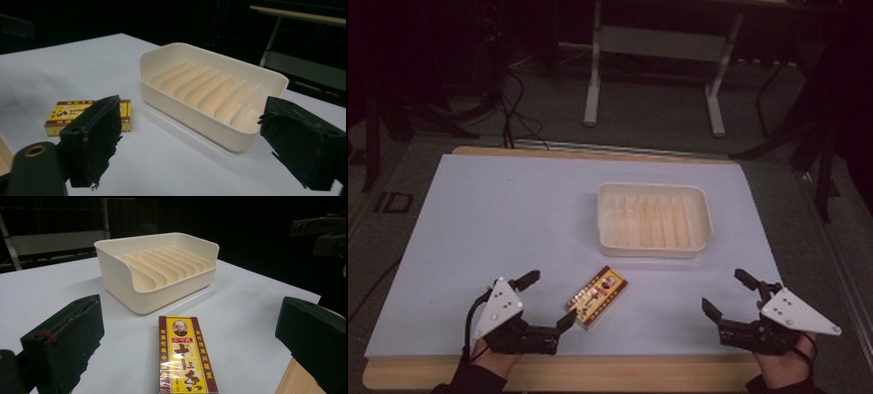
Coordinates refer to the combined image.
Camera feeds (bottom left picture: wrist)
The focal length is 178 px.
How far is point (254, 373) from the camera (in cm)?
22.3
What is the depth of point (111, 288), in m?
0.325
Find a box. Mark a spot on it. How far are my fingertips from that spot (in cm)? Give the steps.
Where the fingertips would meet: at (188, 307), depth ~ 11.4 cm
Box: at (186, 357), depth ~ 20.4 cm
Ahead = object depth - fingertip depth = 20.4 - 11.4 = 9.0 cm
Right of the fingertips ~ 0.6 cm
Down from the fingertips ~ 6.3 cm
Total distance = sqrt(ahead**2 + right**2 + down**2) = sqrt(9.0**2 + 0.6**2 + 6.3**2) = 11.0 cm
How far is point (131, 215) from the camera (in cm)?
238.1
